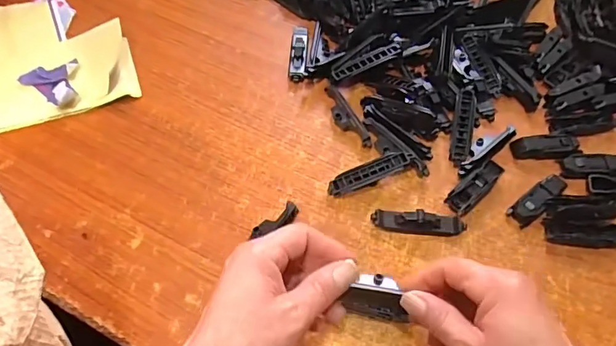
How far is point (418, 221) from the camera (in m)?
0.40
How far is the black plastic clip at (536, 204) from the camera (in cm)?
42.3
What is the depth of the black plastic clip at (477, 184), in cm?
43.0
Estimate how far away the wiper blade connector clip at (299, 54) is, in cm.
51.1
